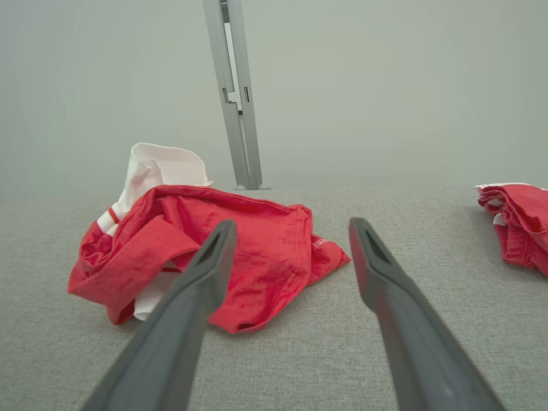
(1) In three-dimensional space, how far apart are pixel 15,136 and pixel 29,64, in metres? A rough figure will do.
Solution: 0.23 metres
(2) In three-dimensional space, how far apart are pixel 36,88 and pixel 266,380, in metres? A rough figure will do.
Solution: 0.94 metres
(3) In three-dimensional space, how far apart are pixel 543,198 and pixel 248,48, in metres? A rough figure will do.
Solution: 0.61 metres
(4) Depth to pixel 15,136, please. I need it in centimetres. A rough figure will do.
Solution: 82 centimetres
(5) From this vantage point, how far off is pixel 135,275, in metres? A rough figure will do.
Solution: 0.20 metres
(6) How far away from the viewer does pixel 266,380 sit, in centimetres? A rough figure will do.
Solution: 20 centimetres
